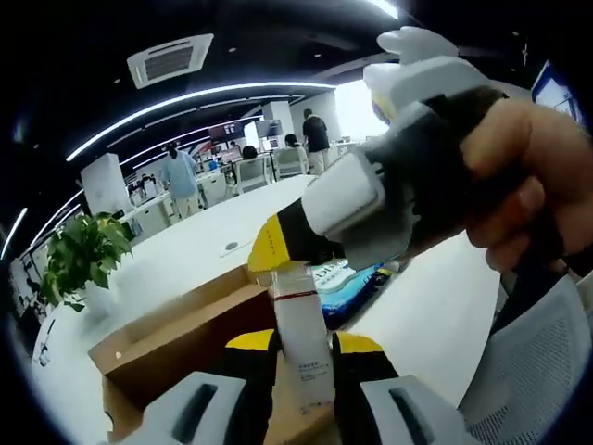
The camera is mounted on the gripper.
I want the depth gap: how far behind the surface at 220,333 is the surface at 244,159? 1.97 metres
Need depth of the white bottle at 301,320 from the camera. 0.10 metres
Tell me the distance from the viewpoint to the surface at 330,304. 0.25 metres
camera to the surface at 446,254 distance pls 0.34 metres
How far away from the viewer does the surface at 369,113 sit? 3.78 metres
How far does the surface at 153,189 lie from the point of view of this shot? 3.74 metres
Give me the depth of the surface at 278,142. 3.40 metres
